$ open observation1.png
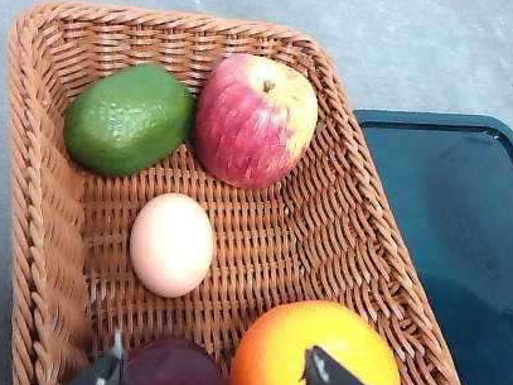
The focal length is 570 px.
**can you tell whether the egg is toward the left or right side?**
left

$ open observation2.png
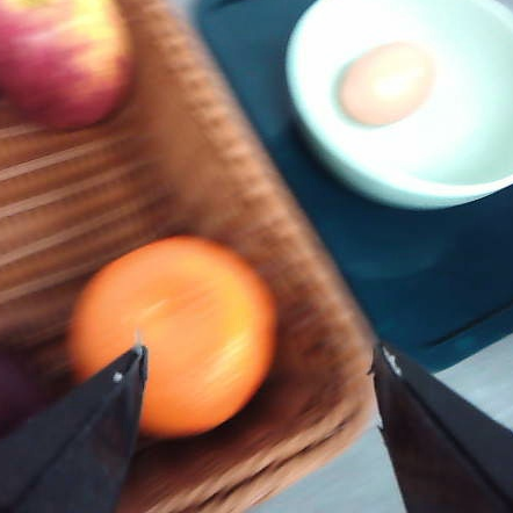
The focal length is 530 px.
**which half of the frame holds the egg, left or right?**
right

